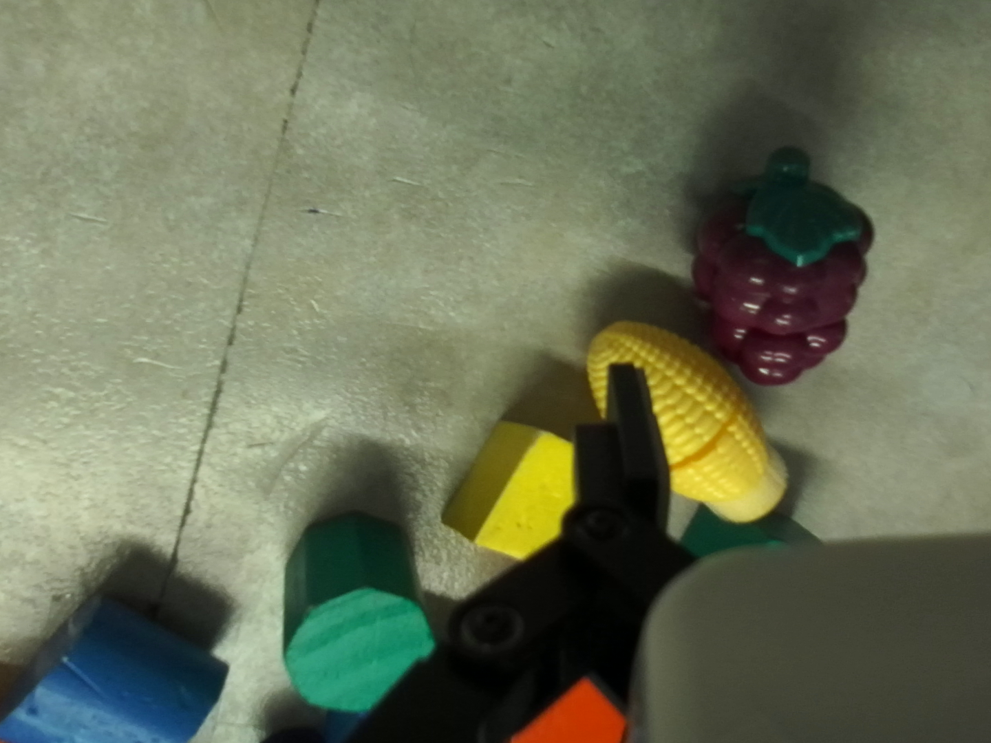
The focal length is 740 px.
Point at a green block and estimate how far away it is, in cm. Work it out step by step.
Pixel: (358, 636)
Endpoints: (284, 631), (417, 595)
Apparent size = sqrt((417 - 284)**2 + (631 - 595)**2) = 138 px
True size ~ 3.4 cm
Depth = focal length * true size / apparent size = 740 * 3.4 / 138 = 18.2 cm
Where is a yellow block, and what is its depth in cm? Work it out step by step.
Pixel: (510, 504)
Endpoints: (486, 547), (554, 435)
Apparent size = sqrt((554 - 486)**2 + (547 - 435)**2) = 131 px
True size ~ 3.7 cm
Depth = focal length * true size / apparent size = 740 * 3.7 / 131 = 20.9 cm
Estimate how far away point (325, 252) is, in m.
0.195
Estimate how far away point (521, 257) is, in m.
0.212
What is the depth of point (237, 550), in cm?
21.4
